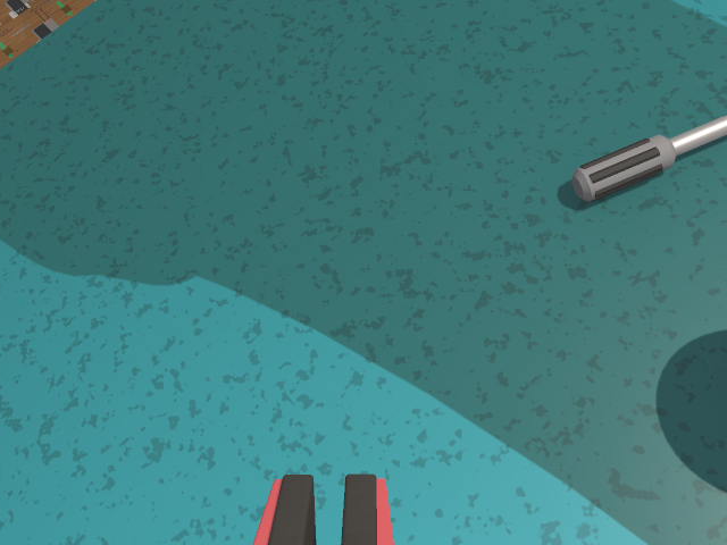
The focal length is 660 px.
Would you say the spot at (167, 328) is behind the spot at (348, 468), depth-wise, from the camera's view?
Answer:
yes
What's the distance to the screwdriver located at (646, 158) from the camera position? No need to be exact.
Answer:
341 mm
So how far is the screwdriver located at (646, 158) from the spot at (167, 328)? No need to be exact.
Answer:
278 mm
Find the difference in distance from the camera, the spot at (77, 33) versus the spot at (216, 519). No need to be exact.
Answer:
210 mm
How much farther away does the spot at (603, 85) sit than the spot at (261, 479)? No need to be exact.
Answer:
67 mm
